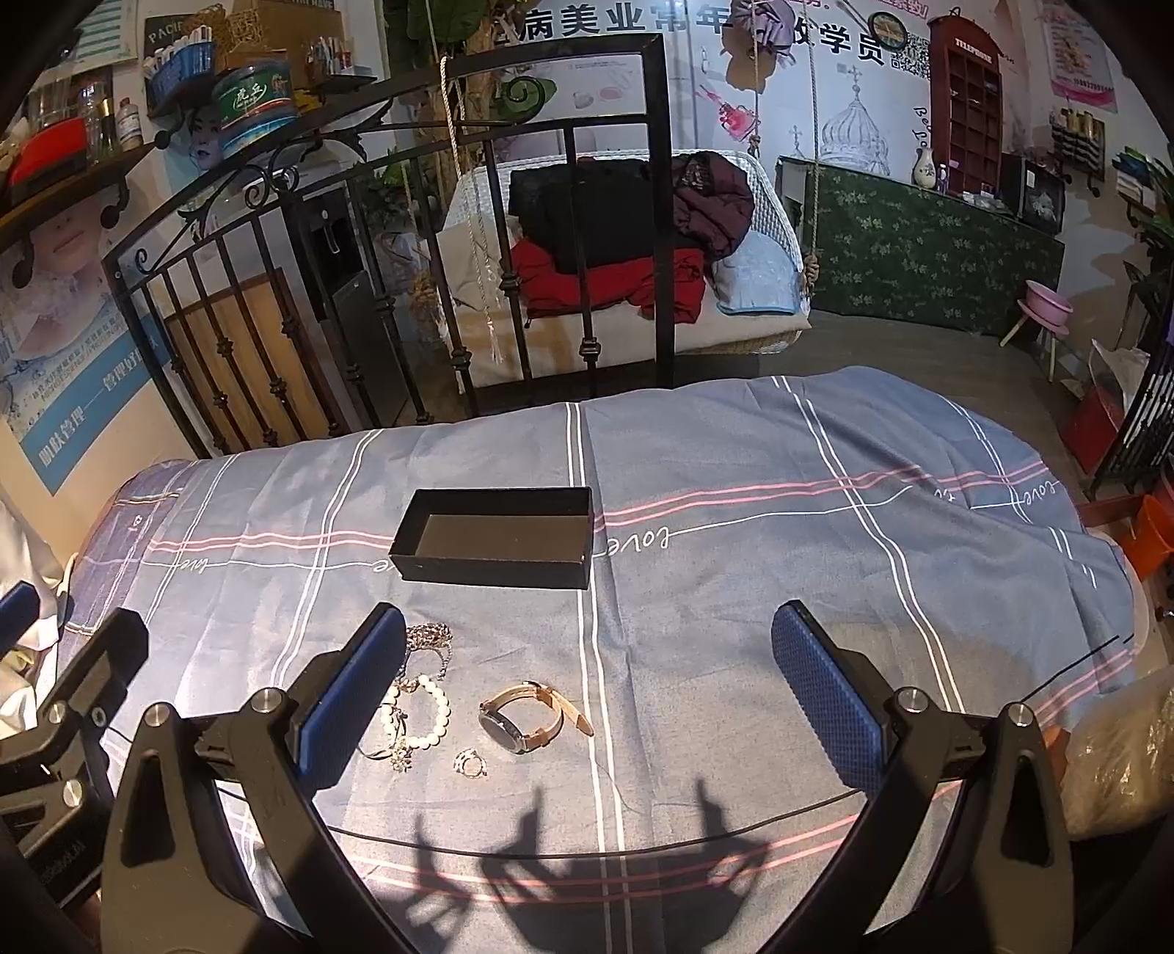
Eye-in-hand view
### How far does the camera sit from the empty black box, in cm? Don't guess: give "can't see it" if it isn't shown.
46.9

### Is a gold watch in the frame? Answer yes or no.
Yes

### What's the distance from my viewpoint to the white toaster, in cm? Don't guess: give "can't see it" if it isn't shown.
can't see it

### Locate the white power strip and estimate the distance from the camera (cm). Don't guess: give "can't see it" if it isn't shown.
can't see it

